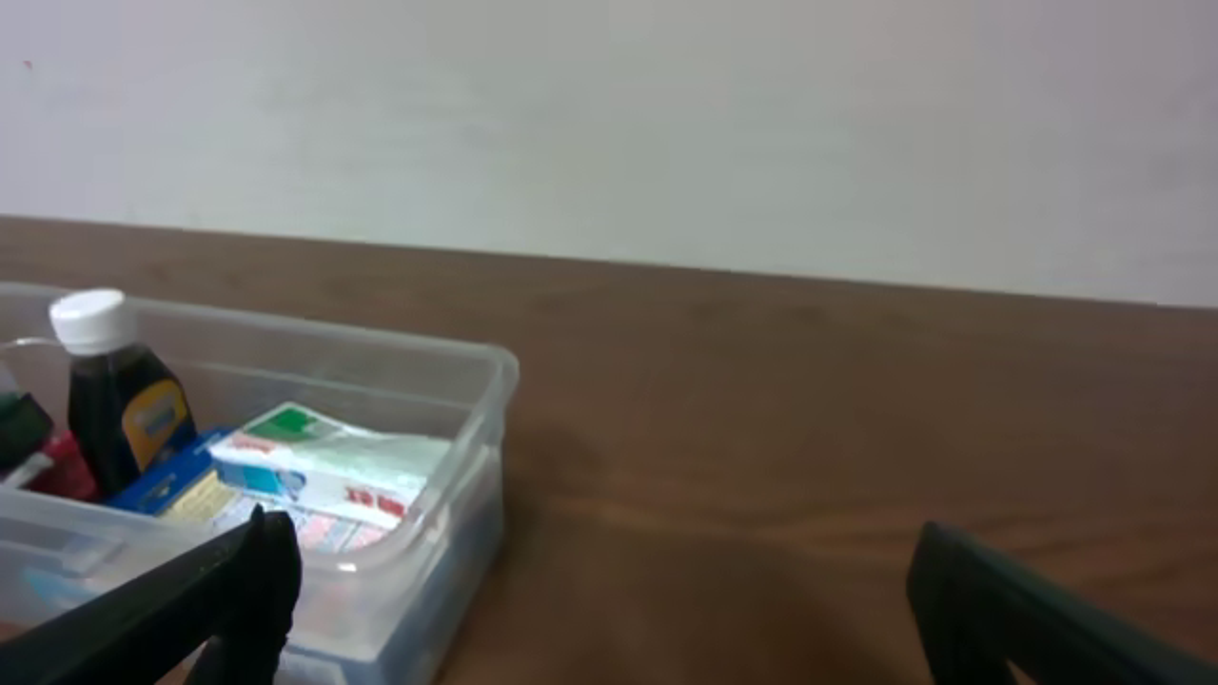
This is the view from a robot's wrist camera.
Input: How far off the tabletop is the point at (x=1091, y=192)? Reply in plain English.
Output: Relative to the tabletop, the height of the point at (x=1091, y=192) is 9.8 cm.
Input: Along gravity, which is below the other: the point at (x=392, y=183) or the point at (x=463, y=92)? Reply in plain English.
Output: The one that's lower is the point at (x=392, y=183).
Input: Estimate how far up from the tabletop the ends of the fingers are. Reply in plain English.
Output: The tool tip's height over the tabletop is 17.1 cm.
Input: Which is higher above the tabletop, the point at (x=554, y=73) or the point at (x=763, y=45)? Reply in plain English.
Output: Of the point at (x=554, y=73) and the point at (x=763, y=45), the point at (x=763, y=45) is higher.
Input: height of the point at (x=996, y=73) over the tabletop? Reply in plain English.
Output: Relative to the tabletop, the height of the point at (x=996, y=73) is 18.8 cm.
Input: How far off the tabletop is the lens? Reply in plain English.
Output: The lens's height over the tabletop is 24.9 cm.
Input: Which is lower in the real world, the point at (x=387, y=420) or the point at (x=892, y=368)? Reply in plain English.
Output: The one that's lower is the point at (x=892, y=368).
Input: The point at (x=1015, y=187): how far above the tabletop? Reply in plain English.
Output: Relative to the tabletop, the height of the point at (x=1015, y=187) is 9.8 cm.
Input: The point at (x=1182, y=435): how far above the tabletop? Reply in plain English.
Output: The point at (x=1182, y=435) is 0.0 cm above the tabletop.
